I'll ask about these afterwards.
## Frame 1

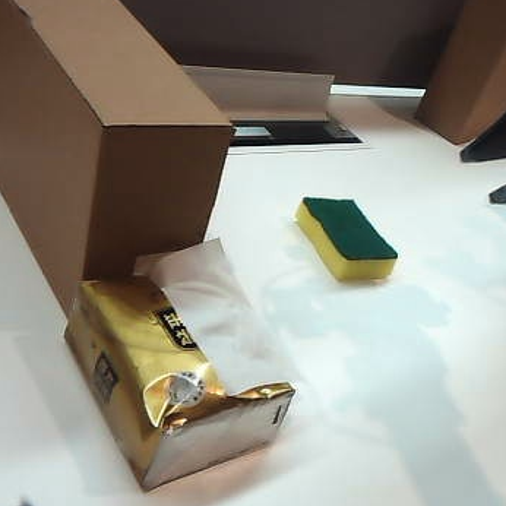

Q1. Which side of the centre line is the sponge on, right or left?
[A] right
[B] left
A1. A

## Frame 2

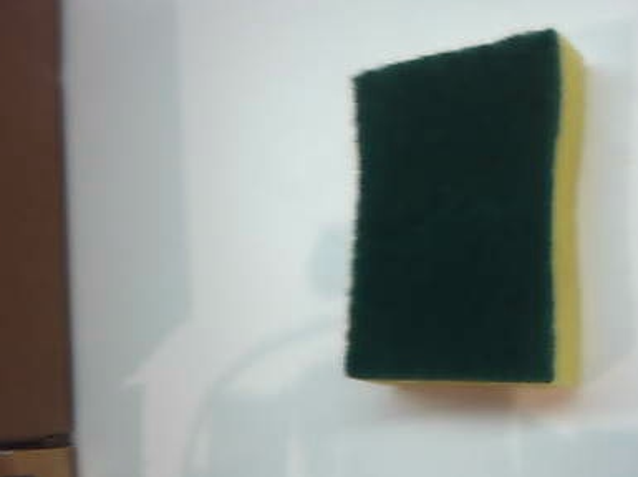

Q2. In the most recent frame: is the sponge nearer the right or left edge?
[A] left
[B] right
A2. B

